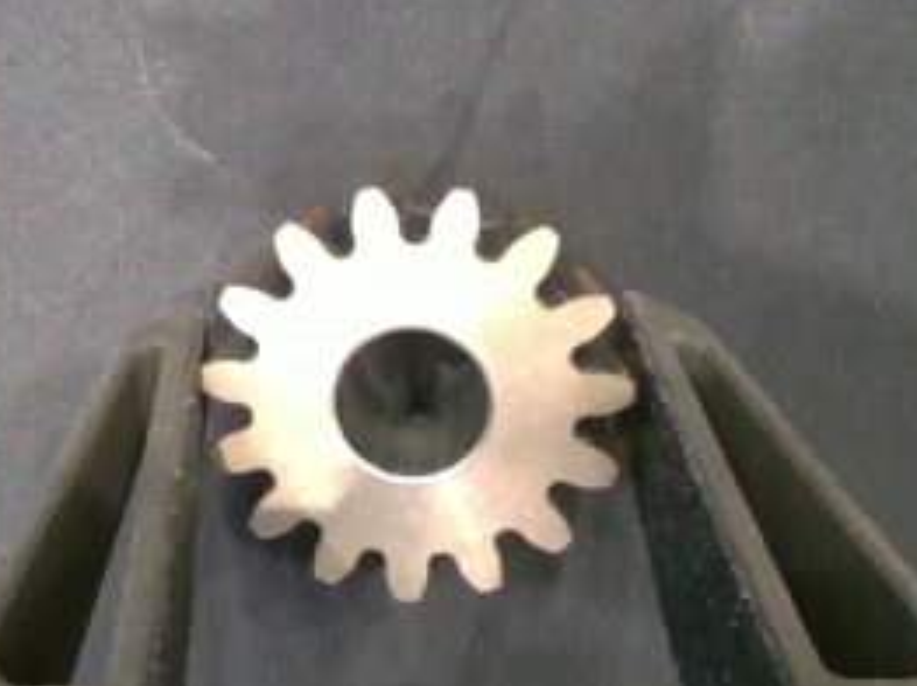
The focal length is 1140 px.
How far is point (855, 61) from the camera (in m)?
0.118
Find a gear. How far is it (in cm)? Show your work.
Location: (414, 390)
Endpoints: (377, 191), (456, 564)
Apparent size = √((456 - 377)² + (564 - 191)²) = 381 px
Real size ≈ 3.9 cm
Depth = focal length · real size / apparent size = 1140 · 3.9 / 381 = 11.7 cm
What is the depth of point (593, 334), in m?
0.111
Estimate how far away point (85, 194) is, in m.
0.133
